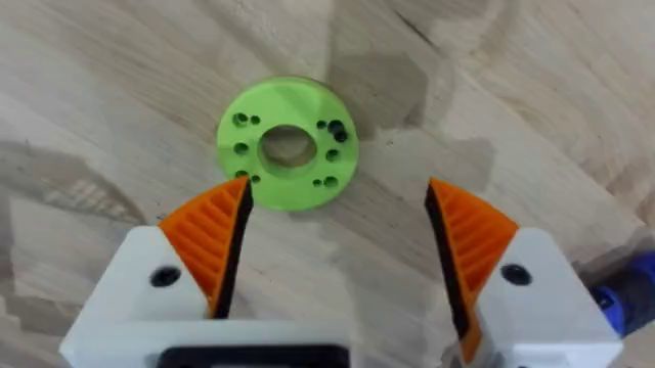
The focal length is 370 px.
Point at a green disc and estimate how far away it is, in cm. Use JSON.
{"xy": [290, 102], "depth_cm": 22.1}
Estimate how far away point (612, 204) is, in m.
0.277
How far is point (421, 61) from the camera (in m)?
0.229
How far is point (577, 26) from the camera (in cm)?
22.1
